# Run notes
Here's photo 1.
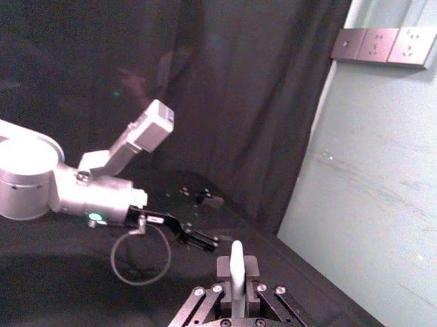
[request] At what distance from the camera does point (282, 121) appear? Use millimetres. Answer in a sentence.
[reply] The estimated depth of point (282, 121) from the camera is 877 mm.
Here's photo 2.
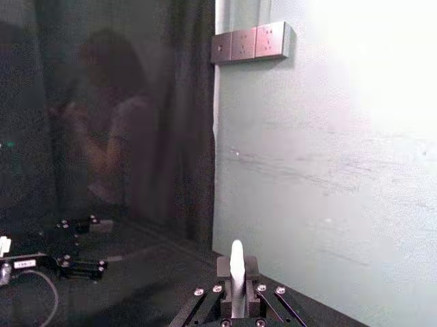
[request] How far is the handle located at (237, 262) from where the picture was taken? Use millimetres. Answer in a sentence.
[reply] The distance from the camera to the handle located at (237, 262) is 147 mm.
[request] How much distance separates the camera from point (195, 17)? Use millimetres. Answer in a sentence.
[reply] Measured from the camera, point (195, 17) is 851 mm away.
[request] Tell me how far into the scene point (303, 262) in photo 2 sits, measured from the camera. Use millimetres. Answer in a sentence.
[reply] Looking through the camera, point (303, 262) in photo 2 is about 782 mm away.
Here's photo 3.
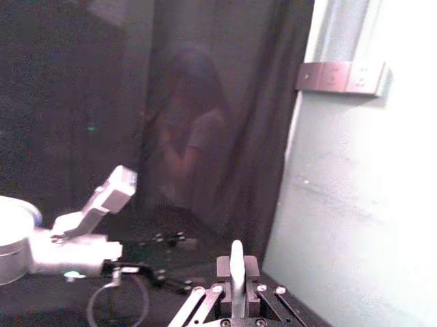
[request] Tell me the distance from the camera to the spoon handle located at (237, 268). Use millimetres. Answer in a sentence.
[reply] The distance from the camera to the spoon handle located at (237, 268) is 143 mm.
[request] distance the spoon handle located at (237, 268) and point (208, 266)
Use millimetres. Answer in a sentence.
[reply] As the crow flies, the spoon handle located at (237, 268) to point (208, 266) is 513 mm.
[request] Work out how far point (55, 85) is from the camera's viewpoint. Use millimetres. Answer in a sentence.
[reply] Along the camera's viewing axis, point (55, 85) is 667 mm out.
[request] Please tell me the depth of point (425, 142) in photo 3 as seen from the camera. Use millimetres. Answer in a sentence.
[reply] Along the camera's viewing axis, point (425, 142) in photo 3 is 643 mm out.
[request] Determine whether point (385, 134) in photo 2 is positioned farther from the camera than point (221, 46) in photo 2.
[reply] No.
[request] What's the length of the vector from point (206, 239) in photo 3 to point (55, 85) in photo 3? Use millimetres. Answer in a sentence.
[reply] The vector from point (206, 239) in photo 3 to point (55, 85) in photo 3 has a length of 563 mm.
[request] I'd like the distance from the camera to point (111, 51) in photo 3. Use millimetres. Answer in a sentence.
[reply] The camera sees point (111, 51) in photo 3 at a depth of 690 mm.
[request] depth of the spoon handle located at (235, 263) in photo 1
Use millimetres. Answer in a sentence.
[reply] The camera depth at the spoon handle located at (235, 263) in photo 1 is 144 mm.
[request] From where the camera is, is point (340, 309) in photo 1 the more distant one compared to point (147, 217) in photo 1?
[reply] Yes.
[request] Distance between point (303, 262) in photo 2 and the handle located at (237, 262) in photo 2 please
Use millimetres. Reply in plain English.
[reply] Straight-line distance, point (303, 262) in photo 2 to the handle located at (237, 262) in photo 2: 718 mm.
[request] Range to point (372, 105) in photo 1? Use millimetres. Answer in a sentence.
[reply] The distance between the lens and point (372, 105) in photo 1 is 757 mm.
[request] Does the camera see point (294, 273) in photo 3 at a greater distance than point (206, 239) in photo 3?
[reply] Yes.
